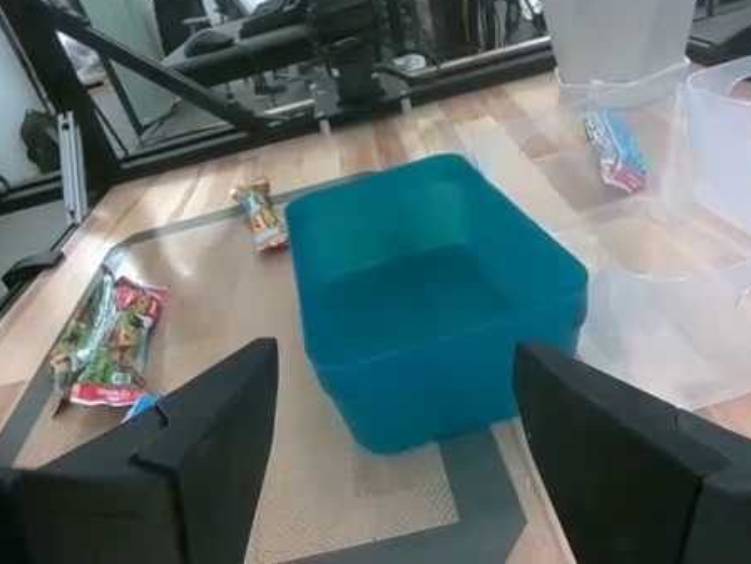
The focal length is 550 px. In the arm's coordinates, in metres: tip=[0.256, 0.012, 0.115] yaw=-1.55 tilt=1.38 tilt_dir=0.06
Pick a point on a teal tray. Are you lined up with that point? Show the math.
Teal tray: at (437, 297)
Spot straight below the gripper: below the image
Error right in the image: about 0.020 m
Error up in the image: about 0.208 m
Image right, in the arm's axes = (cos(yaw), sin(yaw)) = (cos(-1.55), sin(-1.55)) = (0.021, -1.000)
Image up, in the arm's axes = (-sin(yaw), cos(yaw)) = (1.000, 0.021)
Move = error right * image right + error up * image up = 0.020 * (0.021, -1.000) + 0.208 * (1.000, 0.021) = (0.208, -0.016) m
Target = tip + move = (0.256, 0.012) + (0.208, -0.016) = (0.464, -0.004) m
Distance to move = sqrt(0.208^2 + (-0.016)^2) = 0.209 m
Lined up (within 0.02 m)? 0.209 >= 0.02, so no
